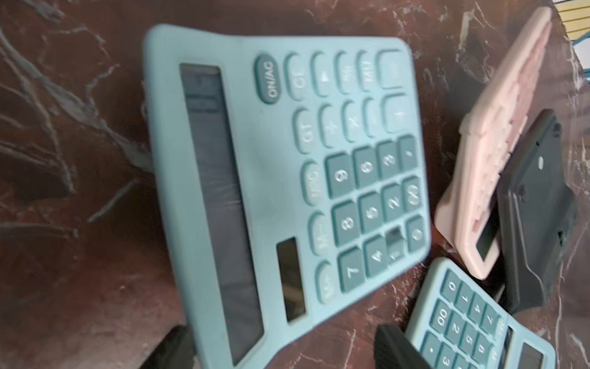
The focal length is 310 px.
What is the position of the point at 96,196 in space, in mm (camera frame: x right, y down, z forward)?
(-74, 4, 112)

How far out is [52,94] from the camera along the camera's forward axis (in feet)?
0.335

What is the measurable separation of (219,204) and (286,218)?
0.029 m

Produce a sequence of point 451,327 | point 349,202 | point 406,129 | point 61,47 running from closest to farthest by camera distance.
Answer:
point 61,47
point 349,202
point 406,129
point 451,327

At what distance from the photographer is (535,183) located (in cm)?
24.3

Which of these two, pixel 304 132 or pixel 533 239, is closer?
pixel 304 132

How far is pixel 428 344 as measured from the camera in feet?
0.712

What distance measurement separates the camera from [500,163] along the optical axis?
214 mm

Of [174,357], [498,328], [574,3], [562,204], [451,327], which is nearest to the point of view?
[174,357]

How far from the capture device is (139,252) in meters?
0.122

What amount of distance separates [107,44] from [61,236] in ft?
0.222

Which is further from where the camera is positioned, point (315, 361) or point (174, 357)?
point (315, 361)

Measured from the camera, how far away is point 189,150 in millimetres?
90

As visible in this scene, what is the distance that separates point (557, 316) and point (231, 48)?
509mm

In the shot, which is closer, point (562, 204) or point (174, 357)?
point (174, 357)

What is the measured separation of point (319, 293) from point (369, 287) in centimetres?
3.2

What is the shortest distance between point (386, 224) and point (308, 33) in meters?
0.103

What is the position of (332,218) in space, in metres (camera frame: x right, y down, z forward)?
(0.015, 0.013, 0.132)

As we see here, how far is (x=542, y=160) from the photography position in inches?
9.86

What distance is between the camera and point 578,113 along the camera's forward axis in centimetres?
43.8

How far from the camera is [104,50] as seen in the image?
0.110m

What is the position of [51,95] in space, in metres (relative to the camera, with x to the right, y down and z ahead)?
(-0.084, -0.029, 0.102)

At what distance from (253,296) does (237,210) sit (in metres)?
0.029
